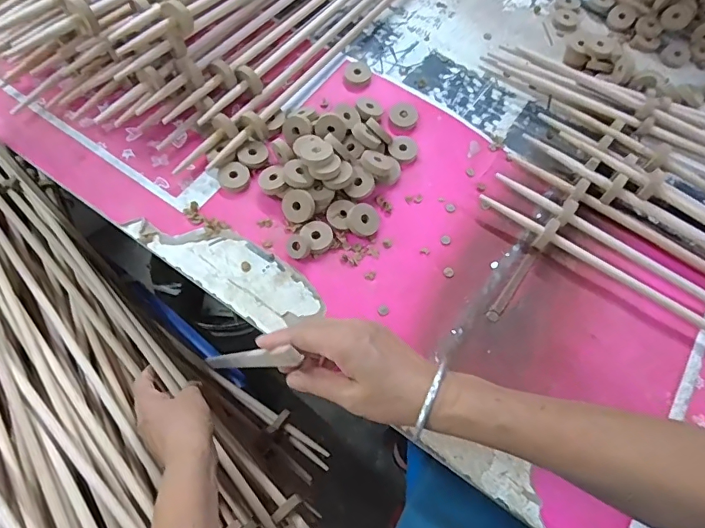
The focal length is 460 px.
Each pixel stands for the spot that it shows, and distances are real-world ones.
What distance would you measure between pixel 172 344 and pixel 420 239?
396 millimetres

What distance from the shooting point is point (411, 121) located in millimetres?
556

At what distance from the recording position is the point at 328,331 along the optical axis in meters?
0.36

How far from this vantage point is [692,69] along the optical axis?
638 mm

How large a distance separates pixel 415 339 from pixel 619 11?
1.908 ft

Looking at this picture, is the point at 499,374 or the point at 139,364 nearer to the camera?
the point at 499,374

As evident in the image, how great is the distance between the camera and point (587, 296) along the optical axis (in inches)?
19.12

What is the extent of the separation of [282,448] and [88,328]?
0.29 metres

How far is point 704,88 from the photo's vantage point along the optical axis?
0.61 m

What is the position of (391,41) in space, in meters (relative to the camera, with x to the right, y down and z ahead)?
(0.054, -0.305, 0.632)

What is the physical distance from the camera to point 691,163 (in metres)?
0.56

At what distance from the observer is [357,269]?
485mm

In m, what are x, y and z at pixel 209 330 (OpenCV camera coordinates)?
(-0.255, 0.119, 0.819)

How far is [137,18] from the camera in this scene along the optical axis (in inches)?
18.84

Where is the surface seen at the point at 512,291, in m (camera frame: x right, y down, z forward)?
(0.167, 0.029, 0.482)

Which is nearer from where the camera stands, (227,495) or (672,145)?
(227,495)

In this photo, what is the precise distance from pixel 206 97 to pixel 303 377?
0.34 metres

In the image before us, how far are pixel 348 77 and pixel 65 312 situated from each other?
0.47 metres

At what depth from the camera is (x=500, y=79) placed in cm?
61.4

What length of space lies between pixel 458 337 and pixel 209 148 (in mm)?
342

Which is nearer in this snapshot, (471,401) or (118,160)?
(471,401)

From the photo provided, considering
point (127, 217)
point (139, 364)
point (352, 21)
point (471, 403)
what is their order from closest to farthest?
point (471, 403)
point (127, 217)
point (139, 364)
point (352, 21)

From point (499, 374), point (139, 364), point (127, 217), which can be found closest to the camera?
point (499, 374)
